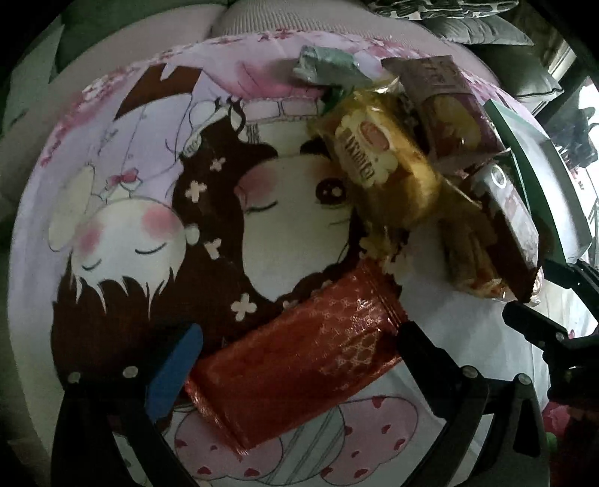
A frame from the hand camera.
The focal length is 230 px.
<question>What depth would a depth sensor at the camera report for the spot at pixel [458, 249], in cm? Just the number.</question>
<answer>10.7</answer>
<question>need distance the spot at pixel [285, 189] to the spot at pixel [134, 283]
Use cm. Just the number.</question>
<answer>9.1</answer>
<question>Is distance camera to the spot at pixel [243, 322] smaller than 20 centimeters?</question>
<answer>Yes</answer>
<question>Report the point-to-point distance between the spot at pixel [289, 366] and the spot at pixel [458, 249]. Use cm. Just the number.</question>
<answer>10.8</answer>
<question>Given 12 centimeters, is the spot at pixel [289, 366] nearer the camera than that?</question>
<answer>Yes</answer>
